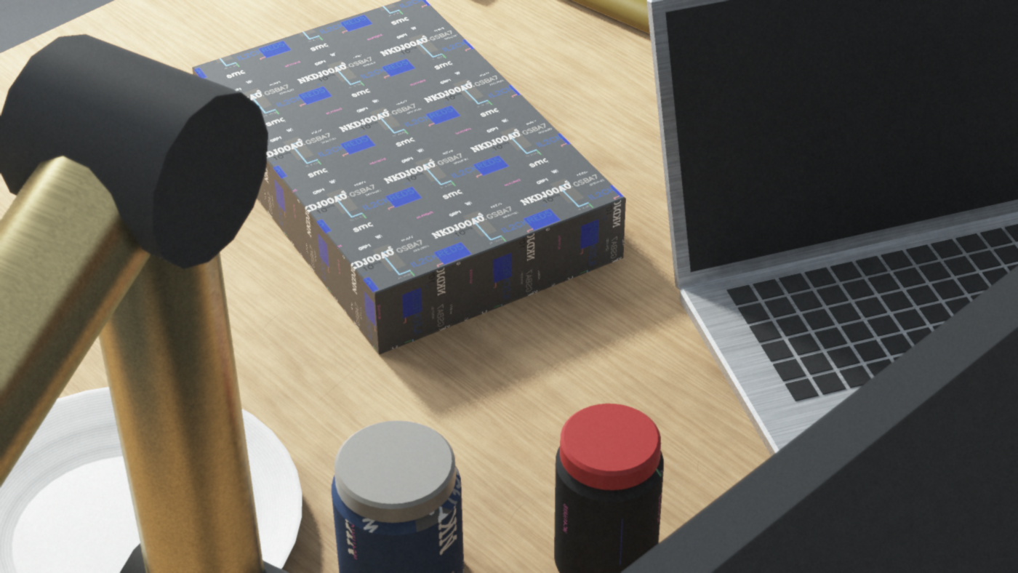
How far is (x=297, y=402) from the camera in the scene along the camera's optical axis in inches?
48.73

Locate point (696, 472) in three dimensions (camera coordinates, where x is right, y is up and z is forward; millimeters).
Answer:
(115, -114, 1190)

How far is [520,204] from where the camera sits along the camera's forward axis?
4.265ft

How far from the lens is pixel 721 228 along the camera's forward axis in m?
1.296

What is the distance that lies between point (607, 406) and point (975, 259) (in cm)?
36.3

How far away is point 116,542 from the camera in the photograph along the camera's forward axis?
114.5 cm

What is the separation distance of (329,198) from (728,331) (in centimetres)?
28.3

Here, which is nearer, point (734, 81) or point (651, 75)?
point (734, 81)

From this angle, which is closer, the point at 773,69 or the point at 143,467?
the point at 143,467

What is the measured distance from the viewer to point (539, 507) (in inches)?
46.02

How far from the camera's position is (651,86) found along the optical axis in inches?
58.84

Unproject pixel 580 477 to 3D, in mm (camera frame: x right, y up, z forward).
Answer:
(39, -104, 1056)

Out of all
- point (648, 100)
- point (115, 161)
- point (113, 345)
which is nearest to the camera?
point (115, 161)

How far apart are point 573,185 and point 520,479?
0.757ft

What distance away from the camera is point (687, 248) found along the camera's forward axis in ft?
4.244

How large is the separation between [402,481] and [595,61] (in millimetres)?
560

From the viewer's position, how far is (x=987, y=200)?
4.423 feet
